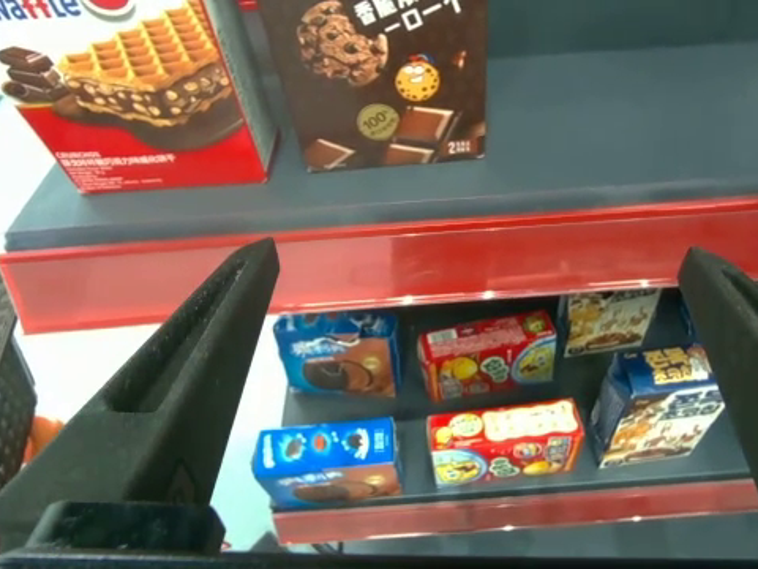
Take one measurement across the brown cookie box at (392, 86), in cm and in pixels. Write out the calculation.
Physical span ≈ 8.6 cm
Endpoints: (281, 86), (485, 86)
Apparent span = 485 − 281 = 204 px
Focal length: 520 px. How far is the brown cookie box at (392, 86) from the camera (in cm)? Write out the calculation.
Depth = focal length × physical span / apparent span = 520 × 8.6 / 204 = 21.9 cm
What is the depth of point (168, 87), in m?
0.211
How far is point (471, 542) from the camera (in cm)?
54.5
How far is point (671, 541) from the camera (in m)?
0.546
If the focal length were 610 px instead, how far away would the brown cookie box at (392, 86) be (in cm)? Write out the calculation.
Depth = focal length × physical span / apparent span = 610 × 8.6 / 204 = 25.7 cm
